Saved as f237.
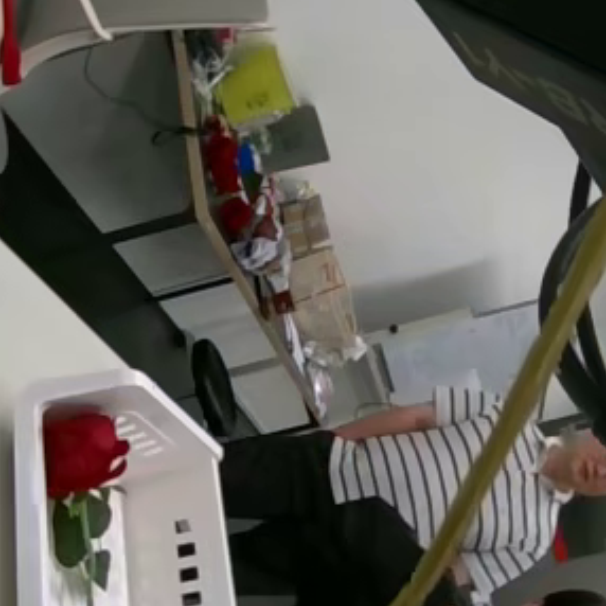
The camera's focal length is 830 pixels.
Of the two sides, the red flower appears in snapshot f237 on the left.
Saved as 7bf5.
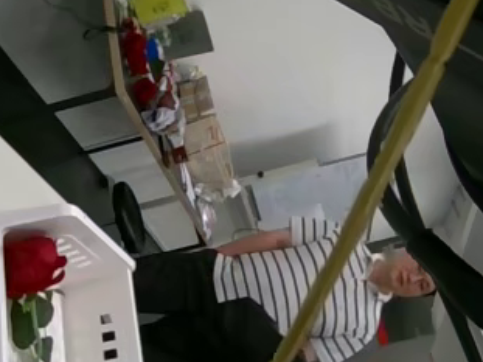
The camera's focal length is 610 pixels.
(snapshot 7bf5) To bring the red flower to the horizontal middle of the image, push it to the right.
